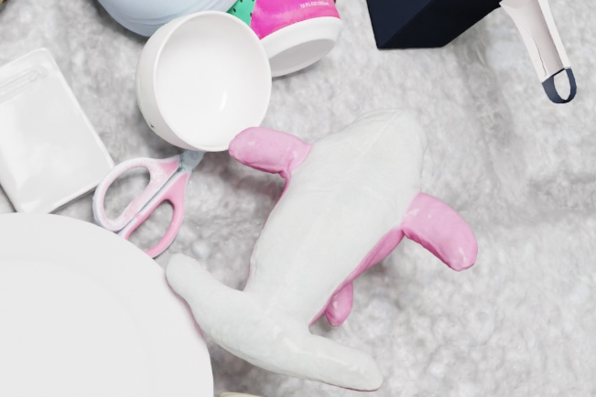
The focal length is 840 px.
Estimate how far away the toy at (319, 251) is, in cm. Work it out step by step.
Endpoints: (166, 262), (475, 261)
Real size ≈ 22.2 cm
Apparent size = √((475 − 166)² + (262 − 261)²) = 309 px
Distance from the camera = focal length × real size / apparent size = 840 × 22.2 / 309 = 60.3 cm
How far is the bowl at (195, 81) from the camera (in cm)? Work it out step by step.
Endpoints: (203, 11), (204, 152)
Real size ≈ 10.6 cm
Apparent size = √((204 − 203)² + (152 − 11)²) = 141 px
Distance from the camera = focal length × real size / apparent size = 840 × 10.6 / 141 = 63.1 cm
